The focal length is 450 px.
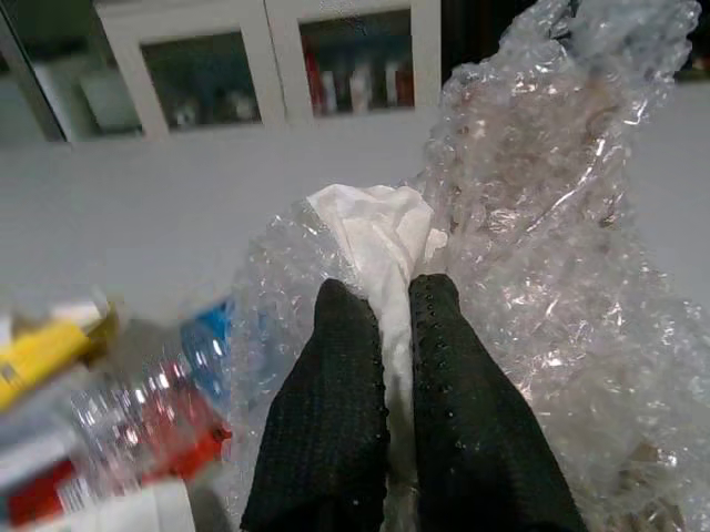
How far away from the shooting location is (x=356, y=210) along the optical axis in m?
0.113

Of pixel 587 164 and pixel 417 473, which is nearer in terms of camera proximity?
pixel 417 473

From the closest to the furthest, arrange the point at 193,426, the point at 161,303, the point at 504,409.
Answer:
the point at 504,409, the point at 193,426, the point at 161,303

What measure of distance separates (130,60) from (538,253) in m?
1.140

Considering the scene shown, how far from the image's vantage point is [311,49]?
3.283 feet

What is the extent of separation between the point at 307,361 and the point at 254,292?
0.173ft

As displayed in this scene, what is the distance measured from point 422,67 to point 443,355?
1.028m

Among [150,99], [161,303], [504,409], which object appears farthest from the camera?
[150,99]

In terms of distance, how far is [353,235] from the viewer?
4.20 inches

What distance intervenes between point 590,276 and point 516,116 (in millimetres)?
45

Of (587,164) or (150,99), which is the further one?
(150,99)

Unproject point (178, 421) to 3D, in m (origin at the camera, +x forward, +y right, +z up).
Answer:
(0.225, -0.089, -0.081)

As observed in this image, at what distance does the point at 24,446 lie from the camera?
210mm

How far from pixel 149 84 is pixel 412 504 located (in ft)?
3.840

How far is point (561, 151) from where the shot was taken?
11.8 cm

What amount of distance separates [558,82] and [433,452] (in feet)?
0.324

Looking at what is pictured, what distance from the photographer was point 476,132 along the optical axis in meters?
0.119

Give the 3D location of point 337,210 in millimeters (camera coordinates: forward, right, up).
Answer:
(113, -4, 13)

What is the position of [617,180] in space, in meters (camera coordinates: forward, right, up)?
(0.120, 0.070, 0.021)

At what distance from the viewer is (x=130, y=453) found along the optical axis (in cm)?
20.9

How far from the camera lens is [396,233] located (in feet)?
0.363

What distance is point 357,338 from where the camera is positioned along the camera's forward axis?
2.79 inches
